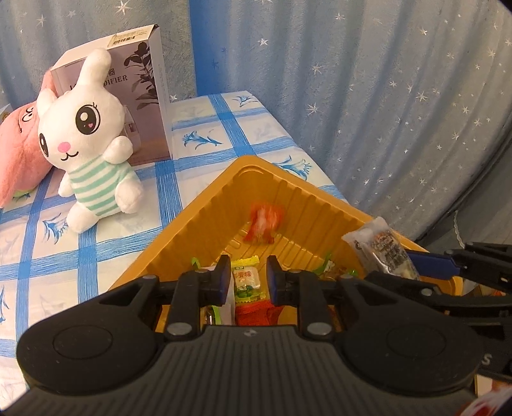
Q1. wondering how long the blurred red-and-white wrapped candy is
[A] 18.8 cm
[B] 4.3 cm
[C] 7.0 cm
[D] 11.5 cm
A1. B

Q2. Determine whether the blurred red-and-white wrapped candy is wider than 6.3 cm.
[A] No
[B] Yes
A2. A

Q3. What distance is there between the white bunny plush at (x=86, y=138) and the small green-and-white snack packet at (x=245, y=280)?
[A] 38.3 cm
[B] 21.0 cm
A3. B

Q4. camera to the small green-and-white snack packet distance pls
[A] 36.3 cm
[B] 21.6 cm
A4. B

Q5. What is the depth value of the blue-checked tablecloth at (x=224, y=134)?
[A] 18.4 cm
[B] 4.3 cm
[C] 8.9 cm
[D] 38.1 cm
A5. D

